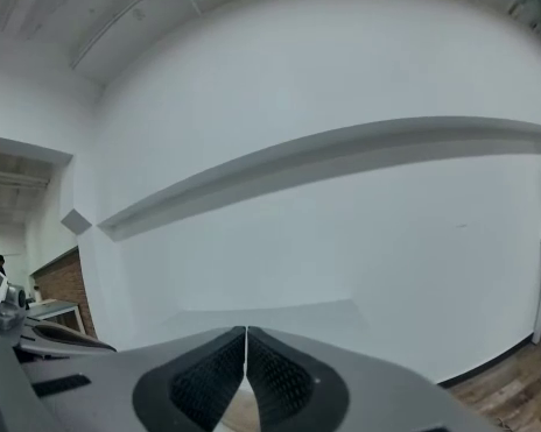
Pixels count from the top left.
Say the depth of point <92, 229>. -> ~1042 millimeters
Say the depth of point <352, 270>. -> ~826 millimeters
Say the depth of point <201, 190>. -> ~1050 millimeters
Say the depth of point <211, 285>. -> ~974 millimeters
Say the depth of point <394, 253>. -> ~793 millimeters
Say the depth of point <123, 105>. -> ~1156 millimeters
